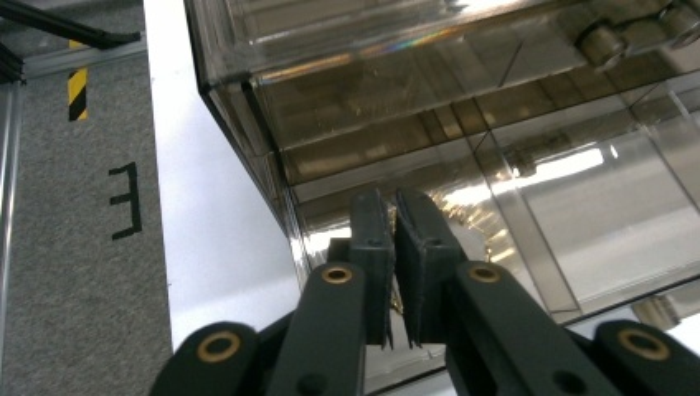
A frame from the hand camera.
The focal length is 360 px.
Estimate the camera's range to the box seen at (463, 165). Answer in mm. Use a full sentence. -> The camera sees the box seen at (463, 165) at a depth of 180 mm.
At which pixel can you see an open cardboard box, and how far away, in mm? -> There isn't an open cardboard box in this view.
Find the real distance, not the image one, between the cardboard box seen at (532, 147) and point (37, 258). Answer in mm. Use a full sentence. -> I can't tell, because I don't see any cardboard box.
